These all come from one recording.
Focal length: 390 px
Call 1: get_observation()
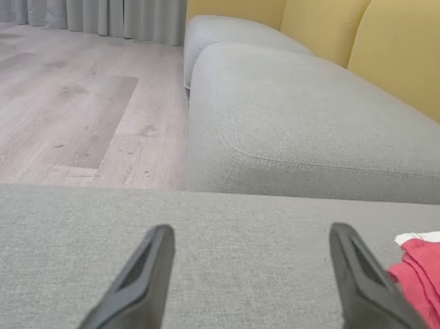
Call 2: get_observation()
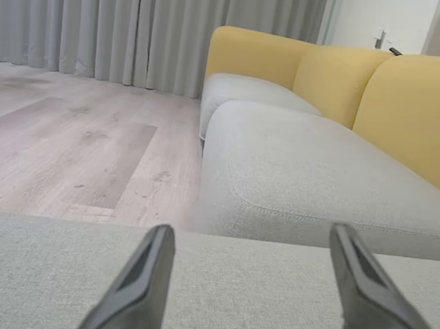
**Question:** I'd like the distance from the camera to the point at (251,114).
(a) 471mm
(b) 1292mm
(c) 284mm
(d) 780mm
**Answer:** b

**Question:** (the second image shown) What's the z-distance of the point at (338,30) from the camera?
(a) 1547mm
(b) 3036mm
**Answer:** b

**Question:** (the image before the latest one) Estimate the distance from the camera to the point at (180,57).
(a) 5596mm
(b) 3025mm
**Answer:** b

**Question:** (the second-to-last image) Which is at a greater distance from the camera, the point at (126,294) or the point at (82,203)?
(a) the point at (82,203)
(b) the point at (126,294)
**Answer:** a

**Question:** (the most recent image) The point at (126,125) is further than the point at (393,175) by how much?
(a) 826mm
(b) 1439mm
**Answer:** b

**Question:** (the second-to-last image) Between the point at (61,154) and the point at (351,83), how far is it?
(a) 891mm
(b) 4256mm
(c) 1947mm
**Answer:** a

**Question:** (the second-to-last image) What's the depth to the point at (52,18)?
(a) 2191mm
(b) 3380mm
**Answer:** b

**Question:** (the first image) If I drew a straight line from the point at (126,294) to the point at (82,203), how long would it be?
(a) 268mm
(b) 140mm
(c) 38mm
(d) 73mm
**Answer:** a

